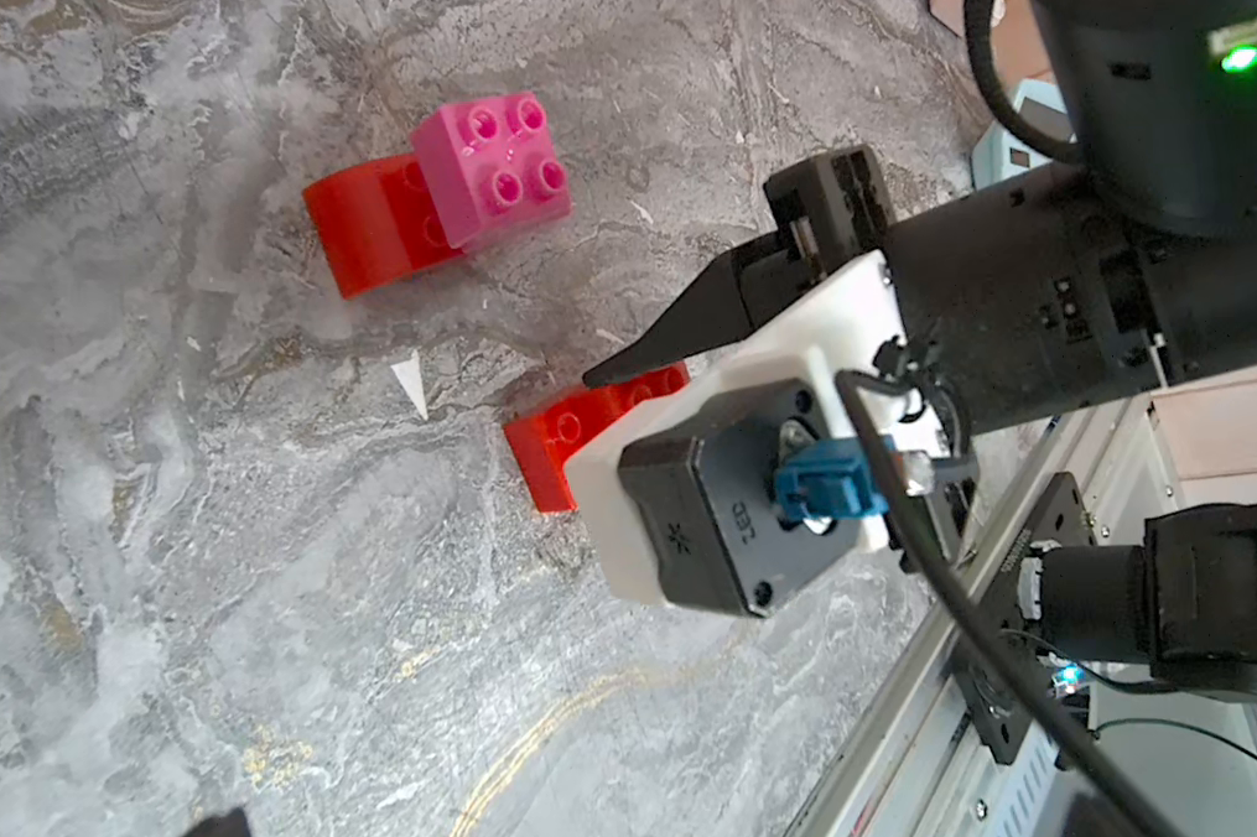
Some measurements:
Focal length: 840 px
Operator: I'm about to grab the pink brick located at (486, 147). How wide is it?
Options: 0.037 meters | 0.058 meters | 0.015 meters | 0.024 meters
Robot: 0.037 meters
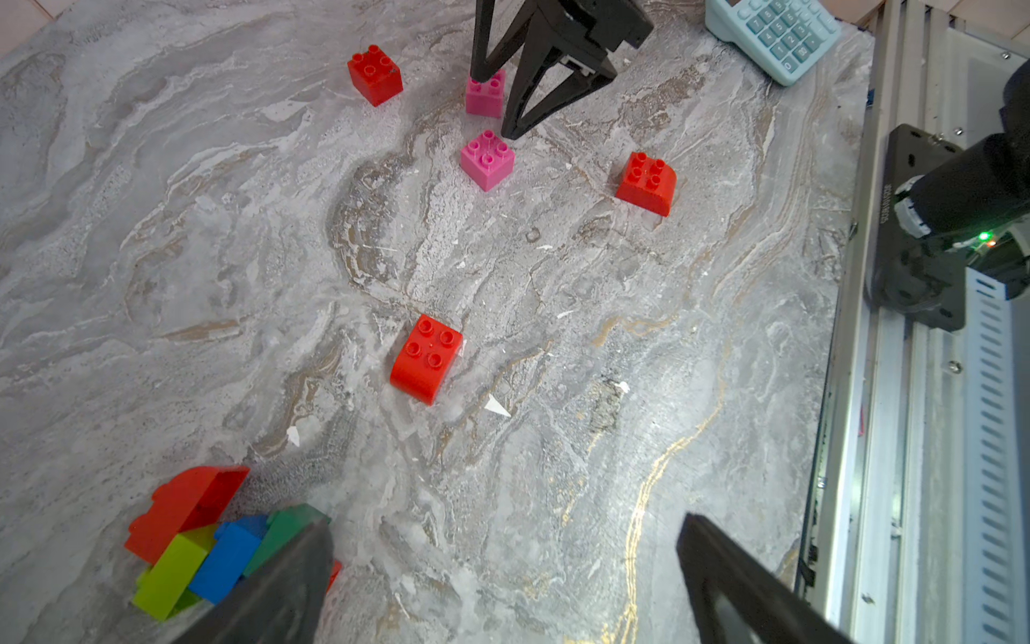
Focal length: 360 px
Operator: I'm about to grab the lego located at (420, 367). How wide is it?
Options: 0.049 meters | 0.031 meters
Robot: 0.031 meters
